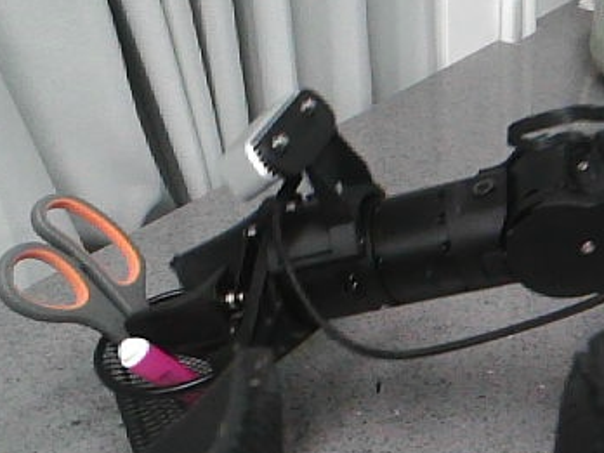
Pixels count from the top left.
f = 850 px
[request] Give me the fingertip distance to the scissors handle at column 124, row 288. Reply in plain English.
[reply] Approximately 37.8 centimetres.
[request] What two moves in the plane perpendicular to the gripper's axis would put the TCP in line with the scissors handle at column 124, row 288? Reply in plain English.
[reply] Go 15.5 centimetres left and 14.9 centimetres down.
